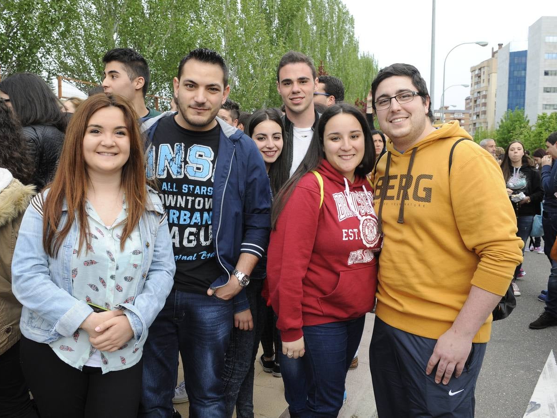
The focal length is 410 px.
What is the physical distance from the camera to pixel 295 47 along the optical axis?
23.4 metres

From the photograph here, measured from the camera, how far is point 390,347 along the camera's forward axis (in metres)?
2.07

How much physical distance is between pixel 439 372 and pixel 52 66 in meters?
17.3

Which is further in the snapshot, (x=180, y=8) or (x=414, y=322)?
(x=180, y=8)

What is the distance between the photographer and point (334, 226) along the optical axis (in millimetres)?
2090

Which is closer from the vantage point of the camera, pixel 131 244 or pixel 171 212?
pixel 131 244

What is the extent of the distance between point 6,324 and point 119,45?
15.4m

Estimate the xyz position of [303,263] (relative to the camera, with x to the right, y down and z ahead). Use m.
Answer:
(0.13, 0.27, 2.07)

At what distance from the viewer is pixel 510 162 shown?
687 cm

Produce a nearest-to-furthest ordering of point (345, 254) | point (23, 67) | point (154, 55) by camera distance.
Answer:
point (345, 254), point (23, 67), point (154, 55)

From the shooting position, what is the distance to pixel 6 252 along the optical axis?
195cm

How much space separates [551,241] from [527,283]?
0.93m

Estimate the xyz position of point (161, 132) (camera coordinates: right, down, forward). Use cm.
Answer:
(-65, -43, 226)

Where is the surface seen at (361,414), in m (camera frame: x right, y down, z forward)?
(0.62, 1.54, 3.09)

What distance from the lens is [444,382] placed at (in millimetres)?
1839

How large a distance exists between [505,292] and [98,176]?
1.88 meters

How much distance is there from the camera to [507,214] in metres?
1.73

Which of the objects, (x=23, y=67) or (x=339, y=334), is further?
(x=23, y=67)

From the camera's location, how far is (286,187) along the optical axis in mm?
2228

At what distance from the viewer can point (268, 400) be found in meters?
3.17

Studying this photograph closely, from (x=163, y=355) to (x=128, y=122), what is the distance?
4.06 feet

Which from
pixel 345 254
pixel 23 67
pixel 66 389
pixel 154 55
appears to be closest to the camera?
pixel 66 389

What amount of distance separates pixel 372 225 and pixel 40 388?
1.70 m
